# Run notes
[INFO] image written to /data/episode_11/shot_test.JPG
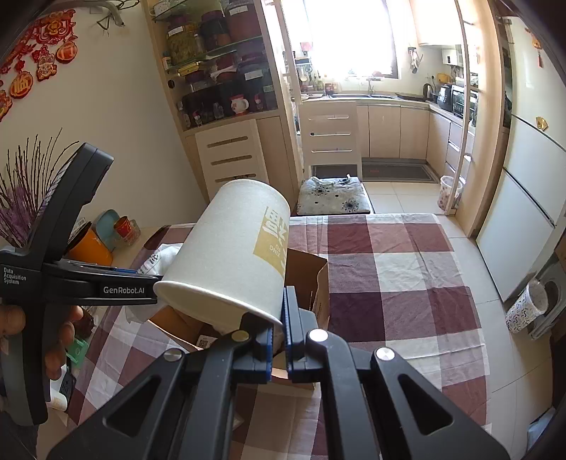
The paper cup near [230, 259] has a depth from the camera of 0.09 m.
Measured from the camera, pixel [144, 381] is 0.05 m away.
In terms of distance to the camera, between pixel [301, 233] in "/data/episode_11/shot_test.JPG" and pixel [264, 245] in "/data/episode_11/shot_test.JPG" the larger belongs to pixel [301, 233] in "/data/episode_11/shot_test.JPG".
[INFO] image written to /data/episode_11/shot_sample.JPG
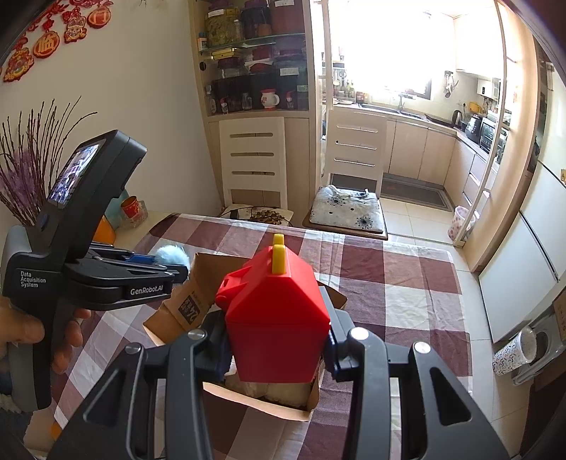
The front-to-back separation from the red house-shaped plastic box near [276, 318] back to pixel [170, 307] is 0.18 m.
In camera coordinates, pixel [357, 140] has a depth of 1.13 m.
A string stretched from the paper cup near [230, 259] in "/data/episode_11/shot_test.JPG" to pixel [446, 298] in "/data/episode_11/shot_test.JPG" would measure 0.46 m.
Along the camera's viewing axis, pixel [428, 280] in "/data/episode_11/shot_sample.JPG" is 0.43 m out.
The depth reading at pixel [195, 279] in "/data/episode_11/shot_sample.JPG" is 0.31 m.
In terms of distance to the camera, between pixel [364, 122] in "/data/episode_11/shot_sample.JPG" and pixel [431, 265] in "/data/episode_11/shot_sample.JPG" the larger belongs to pixel [364, 122] in "/data/episode_11/shot_sample.JPG".
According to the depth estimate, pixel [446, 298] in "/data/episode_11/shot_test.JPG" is 0.34 m from the camera.
